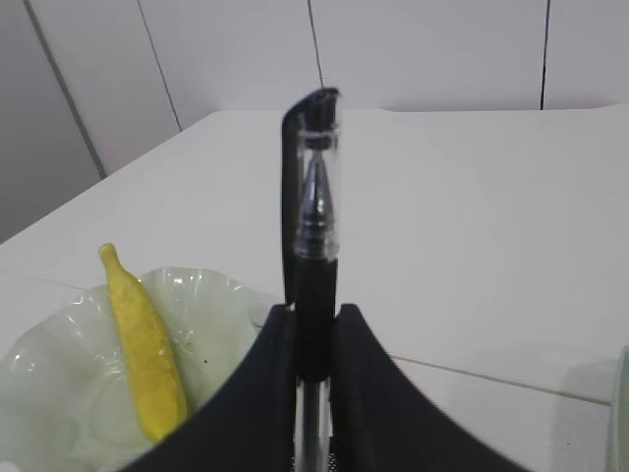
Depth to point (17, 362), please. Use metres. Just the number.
0.41
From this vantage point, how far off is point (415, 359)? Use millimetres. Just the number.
399
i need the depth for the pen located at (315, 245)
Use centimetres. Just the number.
10
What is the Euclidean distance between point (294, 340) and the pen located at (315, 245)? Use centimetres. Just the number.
2
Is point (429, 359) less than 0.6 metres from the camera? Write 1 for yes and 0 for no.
1
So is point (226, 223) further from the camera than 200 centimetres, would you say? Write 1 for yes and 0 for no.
0
